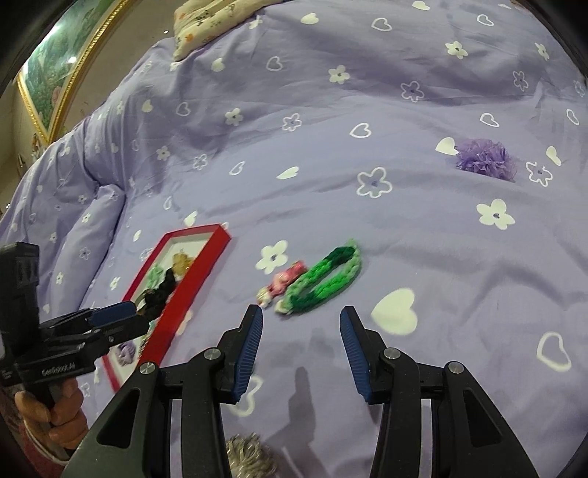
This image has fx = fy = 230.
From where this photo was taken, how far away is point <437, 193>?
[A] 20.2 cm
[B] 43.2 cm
[A] 20.2 cm
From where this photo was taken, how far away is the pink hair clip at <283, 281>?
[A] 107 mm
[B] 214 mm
[B] 214 mm
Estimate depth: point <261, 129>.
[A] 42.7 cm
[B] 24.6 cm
[A] 42.7 cm
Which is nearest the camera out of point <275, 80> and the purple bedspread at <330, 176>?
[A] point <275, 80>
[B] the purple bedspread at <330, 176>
[B] the purple bedspread at <330, 176>
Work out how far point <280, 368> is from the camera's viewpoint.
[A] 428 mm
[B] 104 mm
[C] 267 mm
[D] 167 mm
[D] 167 mm
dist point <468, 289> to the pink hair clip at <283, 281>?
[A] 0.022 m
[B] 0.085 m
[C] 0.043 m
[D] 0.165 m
[D] 0.165 m
